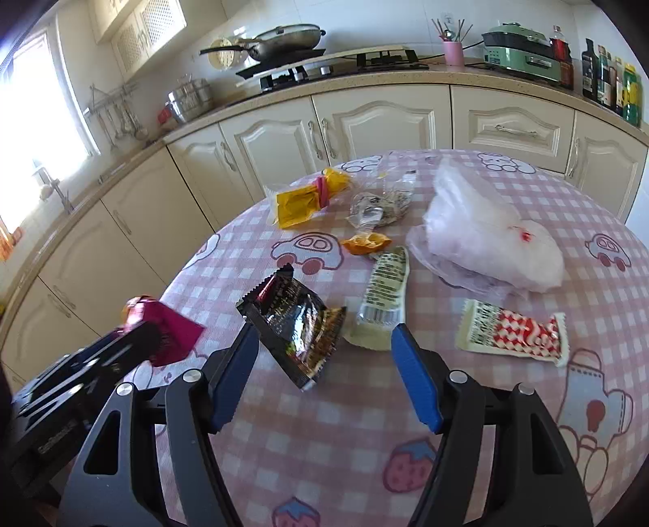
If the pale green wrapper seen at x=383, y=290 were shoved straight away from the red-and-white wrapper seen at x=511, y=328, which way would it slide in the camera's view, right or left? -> Left.
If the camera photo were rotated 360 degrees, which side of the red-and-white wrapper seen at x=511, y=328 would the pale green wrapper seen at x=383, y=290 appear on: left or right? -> Left.
